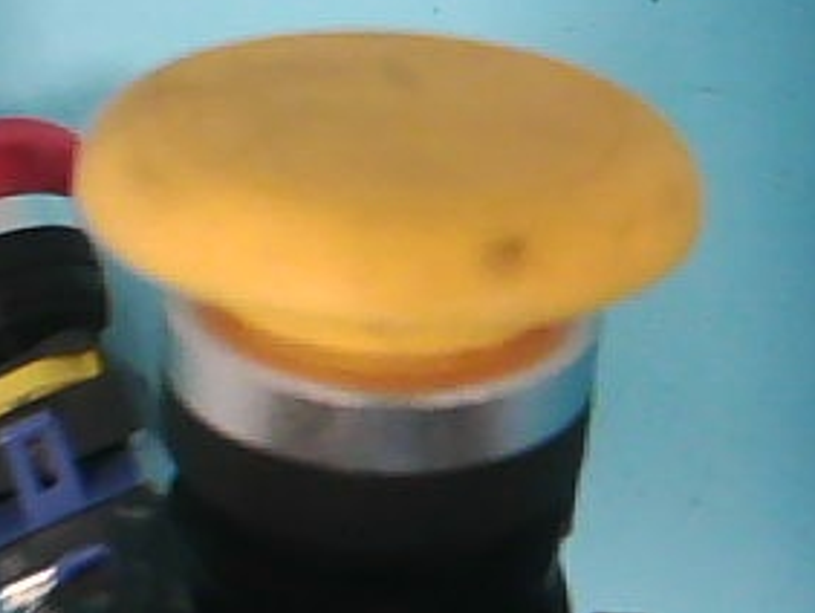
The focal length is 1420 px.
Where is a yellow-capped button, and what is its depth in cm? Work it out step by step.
Location: (385, 200)
Opposite edges: (82, 203), (700, 203)
Size in pixels = 700 - 82 = 618 px
Real size ≈ 4.0 cm
Distance from the camera = focal length * real size / size in pixels = 1420 * 4.0 / 618 = 9.2 cm
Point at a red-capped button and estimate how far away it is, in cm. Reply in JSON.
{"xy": [7, 157], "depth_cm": 21.1}
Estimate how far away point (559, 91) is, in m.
0.101
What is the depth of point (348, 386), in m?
0.085
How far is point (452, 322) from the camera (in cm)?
8.2
